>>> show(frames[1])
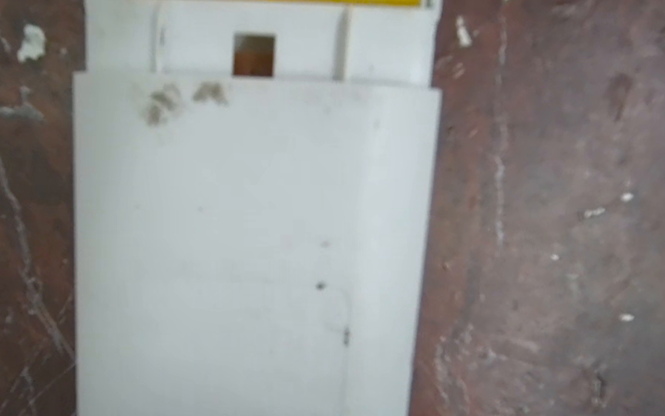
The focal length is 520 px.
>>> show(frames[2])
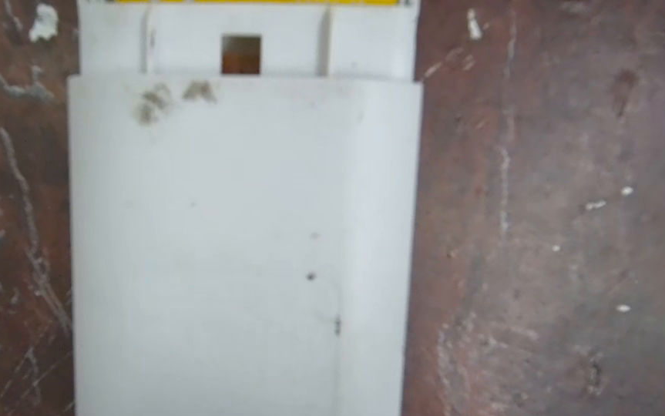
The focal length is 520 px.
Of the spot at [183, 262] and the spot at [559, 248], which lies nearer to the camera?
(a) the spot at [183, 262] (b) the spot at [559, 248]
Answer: a
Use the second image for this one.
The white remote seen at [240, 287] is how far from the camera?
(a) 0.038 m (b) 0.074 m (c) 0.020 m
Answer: b
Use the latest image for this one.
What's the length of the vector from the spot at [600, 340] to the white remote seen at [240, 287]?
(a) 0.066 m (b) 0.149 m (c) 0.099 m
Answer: a
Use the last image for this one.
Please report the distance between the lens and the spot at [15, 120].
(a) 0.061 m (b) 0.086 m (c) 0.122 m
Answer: b
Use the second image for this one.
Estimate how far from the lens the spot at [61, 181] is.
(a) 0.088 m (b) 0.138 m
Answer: a
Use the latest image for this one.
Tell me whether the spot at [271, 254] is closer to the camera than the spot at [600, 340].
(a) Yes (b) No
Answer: a
